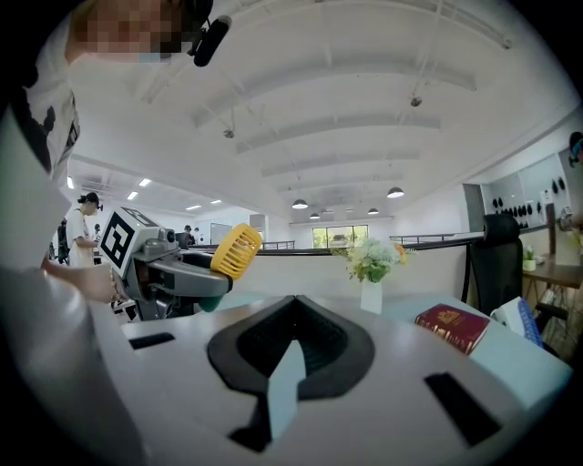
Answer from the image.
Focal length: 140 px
Question: Guess how far the spot at pixel [302, 235] is from the lens.
Answer: From the lens, the spot at pixel [302, 235] is about 6.65 meters away.

Question: What is the direct line distance between the spot at pixel [302, 235] and the spot at pixel [323, 150]?
Answer: The segment joining the spot at pixel [302, 235] and the spot at pixel [323, 150] has a length of 3.96 meters.

Question: How far away does the spot at pixel [383, 131] sit from the point where this was shot?
Answer: The picture puts the spot at pixel [383, 131] at a depth of 2.68 meters.

